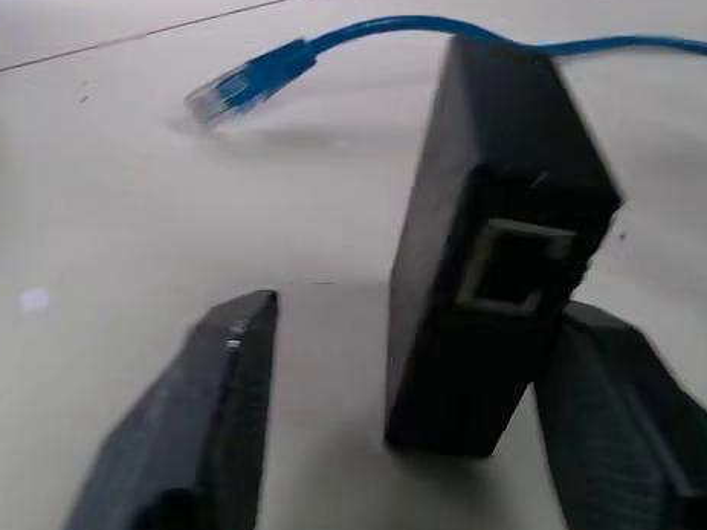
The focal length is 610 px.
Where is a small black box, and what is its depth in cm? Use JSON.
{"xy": [513, 199], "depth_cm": 7.4}
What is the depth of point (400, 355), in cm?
10.1
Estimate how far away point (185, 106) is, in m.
0.189
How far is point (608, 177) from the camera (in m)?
0.074
